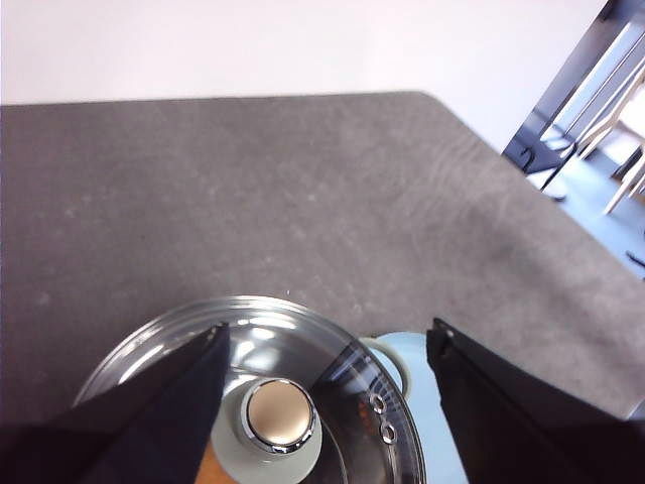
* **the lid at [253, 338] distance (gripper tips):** 26.2 centimetres
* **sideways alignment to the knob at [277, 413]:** Left 3.1 centimetres
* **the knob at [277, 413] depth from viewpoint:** 26.8 centimetres
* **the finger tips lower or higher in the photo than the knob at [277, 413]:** Higher
